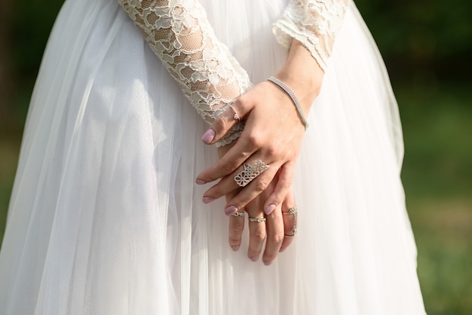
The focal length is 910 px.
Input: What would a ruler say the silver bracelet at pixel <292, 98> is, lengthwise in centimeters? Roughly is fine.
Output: approximately 6 centimeters
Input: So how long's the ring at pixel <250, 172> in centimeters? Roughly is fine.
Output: approximately 3 centimeters
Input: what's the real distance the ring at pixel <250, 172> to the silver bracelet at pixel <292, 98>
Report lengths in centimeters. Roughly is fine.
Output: approximately 9 centimeters
